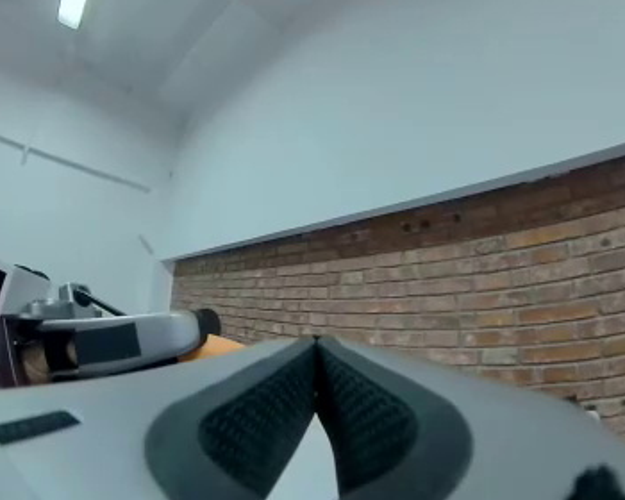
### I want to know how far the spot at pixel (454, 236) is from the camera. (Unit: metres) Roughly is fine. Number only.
0.90

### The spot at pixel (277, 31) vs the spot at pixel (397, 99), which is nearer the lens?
spot at pixel (397, 99)

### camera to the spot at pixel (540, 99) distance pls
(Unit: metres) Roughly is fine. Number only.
0.60

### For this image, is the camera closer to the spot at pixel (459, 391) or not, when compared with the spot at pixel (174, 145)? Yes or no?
yes

